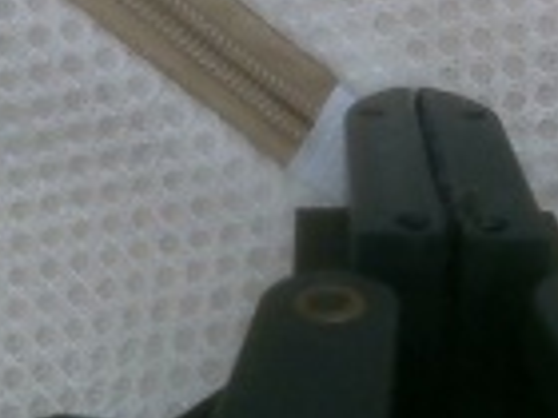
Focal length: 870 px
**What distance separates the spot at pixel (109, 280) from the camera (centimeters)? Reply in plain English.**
From where the picture was taken, the spot at pixel (109, 280) is about 10 centimeters away.

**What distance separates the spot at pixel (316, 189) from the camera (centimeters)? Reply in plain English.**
From where the picture was taken, the spot at pixel (316, 189) is about 9 centimeters away.

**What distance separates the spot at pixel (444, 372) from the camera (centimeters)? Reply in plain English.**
From where the picture was taken, the spot at pixel (444, 372) is about 8 centimeters away.

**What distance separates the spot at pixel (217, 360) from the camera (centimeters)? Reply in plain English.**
From where the picture was taken, the spot at pixel (217, 360) is about 10 centimeters away.

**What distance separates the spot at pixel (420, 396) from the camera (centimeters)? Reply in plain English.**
From where the picture was taken, the spot at pixel (420, 396) is about 8 centimeters away.

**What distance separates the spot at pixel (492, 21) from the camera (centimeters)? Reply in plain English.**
From where the picture was taken, the spot at pixel (492, 21) is about 9 centimeters away.

